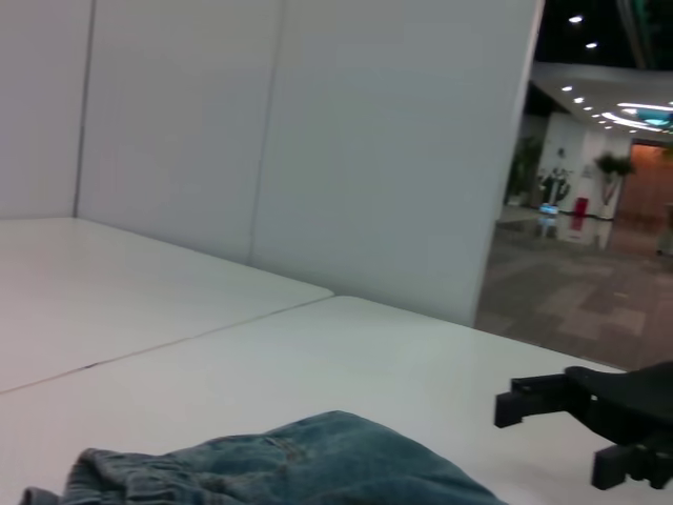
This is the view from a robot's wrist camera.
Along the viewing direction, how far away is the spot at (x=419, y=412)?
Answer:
56.3 centimeters
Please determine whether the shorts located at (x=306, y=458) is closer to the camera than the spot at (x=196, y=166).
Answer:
Yes
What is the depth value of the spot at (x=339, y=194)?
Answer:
99.4 centimeters
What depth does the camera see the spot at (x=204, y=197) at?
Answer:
111.2 centimeters
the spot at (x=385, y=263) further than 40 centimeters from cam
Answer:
Yes
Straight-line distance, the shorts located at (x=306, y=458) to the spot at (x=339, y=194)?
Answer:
63.5 centimeters
